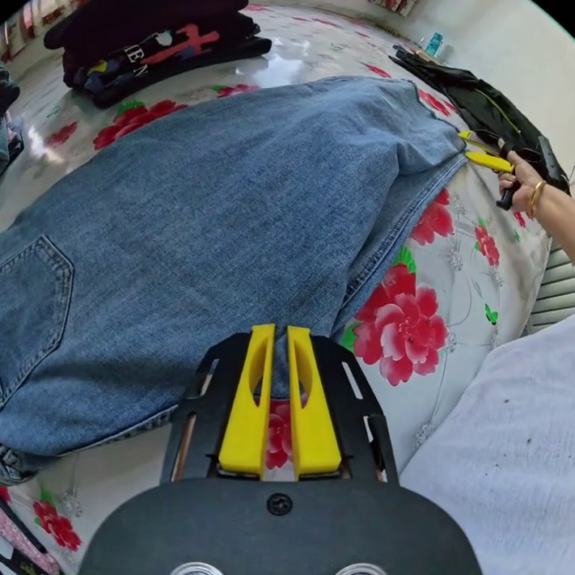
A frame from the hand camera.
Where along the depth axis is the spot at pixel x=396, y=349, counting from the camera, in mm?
173 millimetres.

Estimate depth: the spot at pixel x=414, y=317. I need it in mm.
186 millimetres.

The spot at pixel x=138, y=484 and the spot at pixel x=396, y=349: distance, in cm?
23.1 centimetres.

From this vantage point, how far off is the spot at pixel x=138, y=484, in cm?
10.0 centimetres.

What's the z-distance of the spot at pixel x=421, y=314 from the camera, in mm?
189 millimetres.

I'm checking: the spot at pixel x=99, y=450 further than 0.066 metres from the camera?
Yes.

